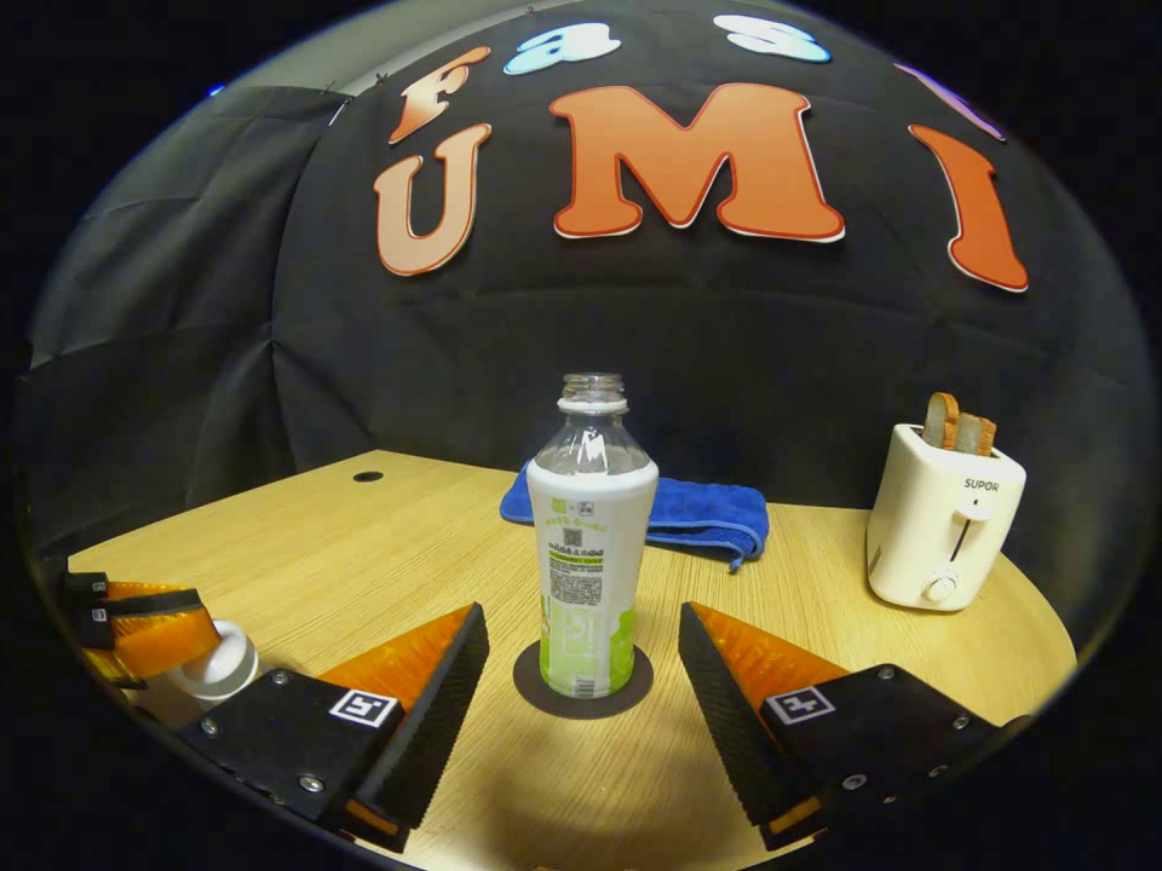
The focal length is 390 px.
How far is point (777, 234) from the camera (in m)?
0.315
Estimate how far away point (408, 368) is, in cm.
59.5
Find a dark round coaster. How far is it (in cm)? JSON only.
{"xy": [577, 709], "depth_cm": 17.7}
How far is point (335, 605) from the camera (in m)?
0.253
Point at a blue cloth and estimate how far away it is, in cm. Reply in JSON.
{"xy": [706, 515], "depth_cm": 36.8}
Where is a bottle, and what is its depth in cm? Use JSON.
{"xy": [593, 476], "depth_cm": 14.4}
